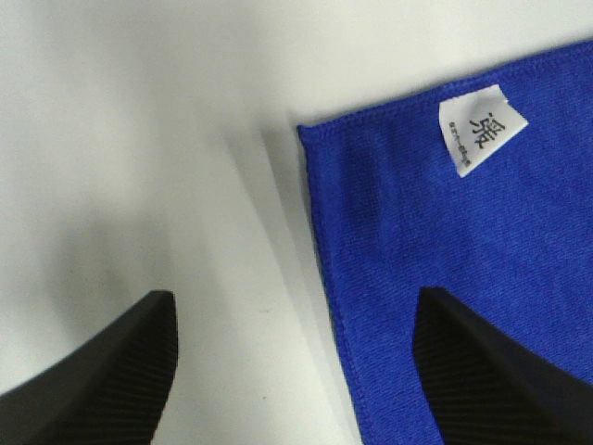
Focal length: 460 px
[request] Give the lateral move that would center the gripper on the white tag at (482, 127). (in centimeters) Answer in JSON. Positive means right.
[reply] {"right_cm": 6.6}
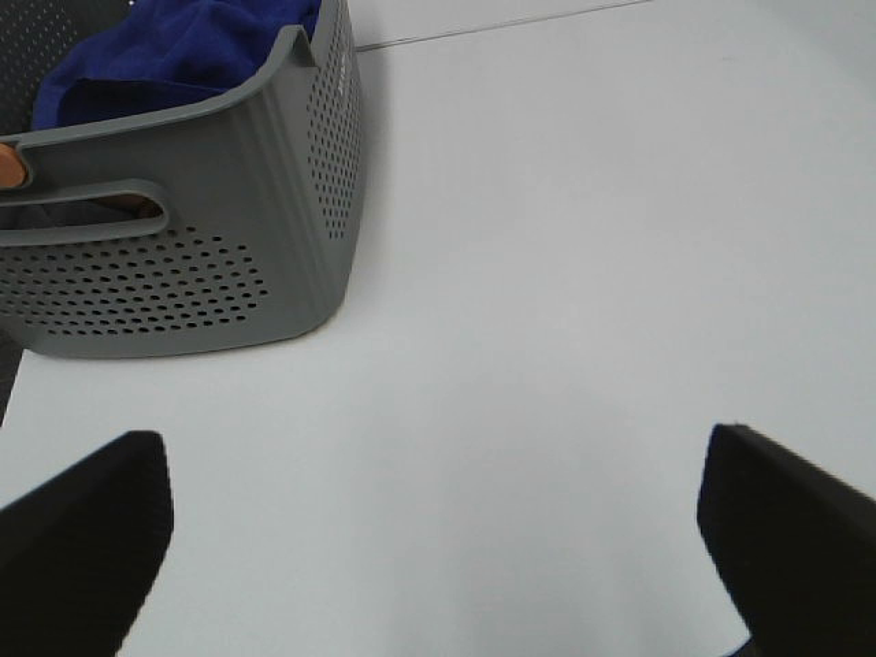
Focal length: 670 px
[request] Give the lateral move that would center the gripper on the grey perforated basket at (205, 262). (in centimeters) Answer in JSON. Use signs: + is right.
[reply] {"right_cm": -12.6}
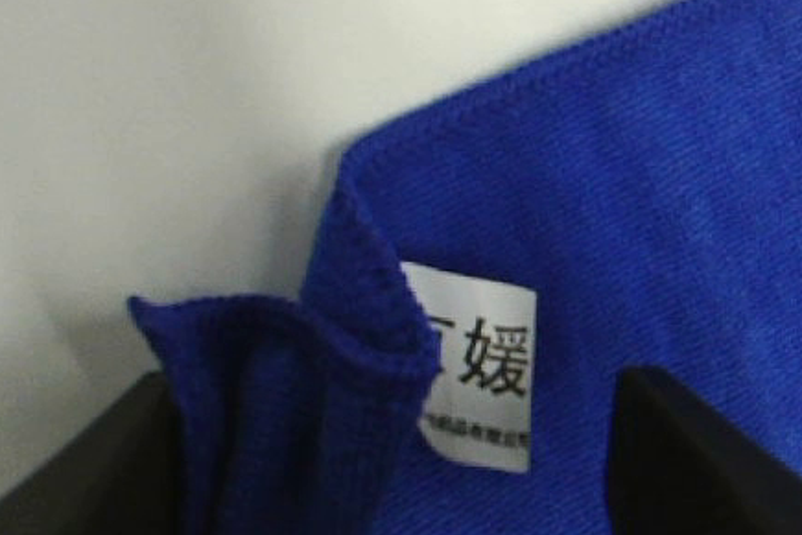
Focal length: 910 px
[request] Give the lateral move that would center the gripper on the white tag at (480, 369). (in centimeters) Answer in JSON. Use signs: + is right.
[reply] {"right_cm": 1.2}
